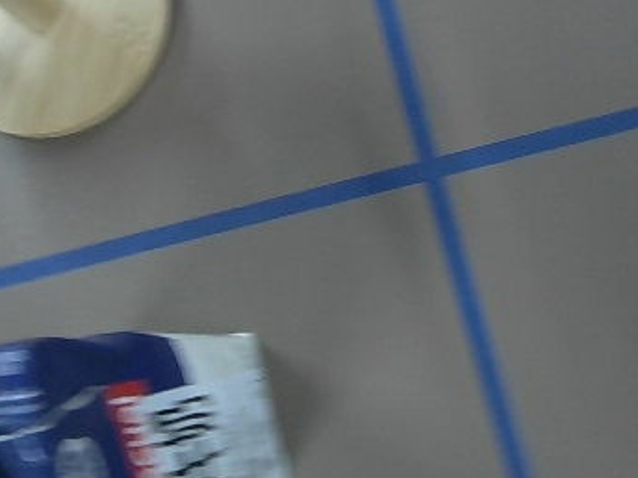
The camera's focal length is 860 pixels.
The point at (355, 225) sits 405 mm from the camera.
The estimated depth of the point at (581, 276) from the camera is 385 mm.
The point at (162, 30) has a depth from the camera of 421 mm.
